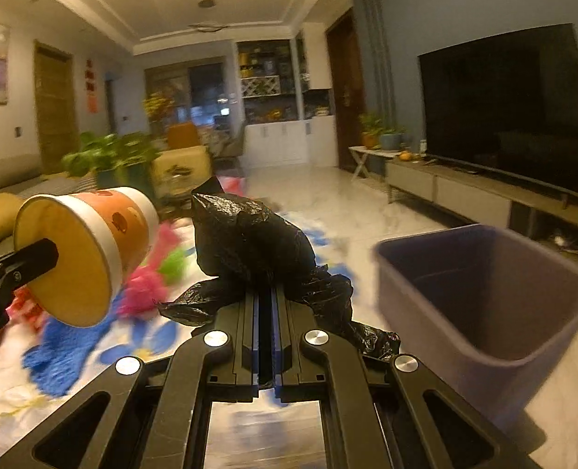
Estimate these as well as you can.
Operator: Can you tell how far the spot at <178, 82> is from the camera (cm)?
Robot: 440.5 cm
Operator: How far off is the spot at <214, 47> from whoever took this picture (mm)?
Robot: 4249 mm
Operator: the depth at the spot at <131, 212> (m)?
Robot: 0.150 m
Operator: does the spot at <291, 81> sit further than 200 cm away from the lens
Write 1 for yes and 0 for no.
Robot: 1
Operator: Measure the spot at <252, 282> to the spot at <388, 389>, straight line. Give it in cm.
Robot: 6.4 cm
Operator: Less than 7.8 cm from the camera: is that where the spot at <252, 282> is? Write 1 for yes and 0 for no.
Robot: 0
